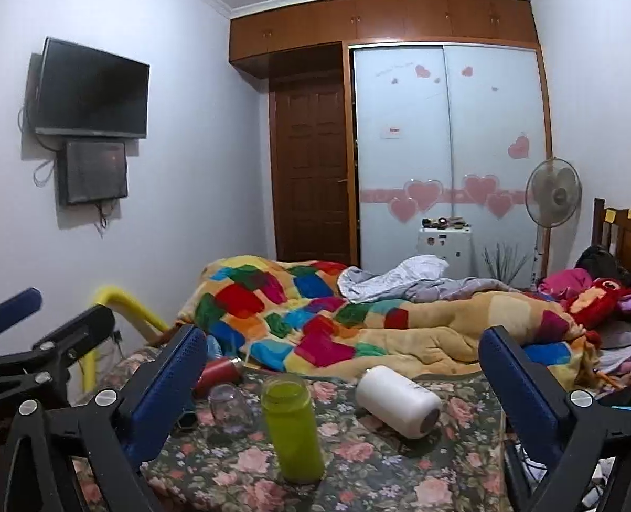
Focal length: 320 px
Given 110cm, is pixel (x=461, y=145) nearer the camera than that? no
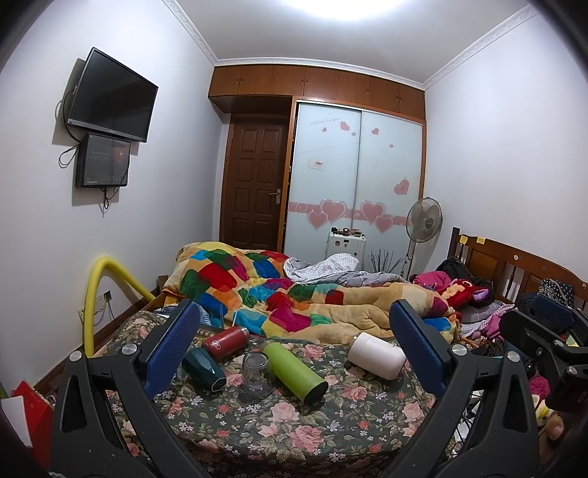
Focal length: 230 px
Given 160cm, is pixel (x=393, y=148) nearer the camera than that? no
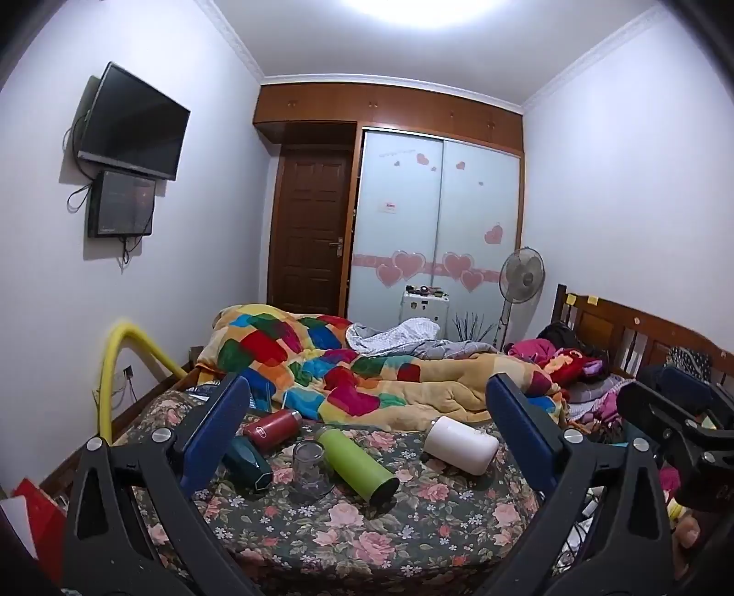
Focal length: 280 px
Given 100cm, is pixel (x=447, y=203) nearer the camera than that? no
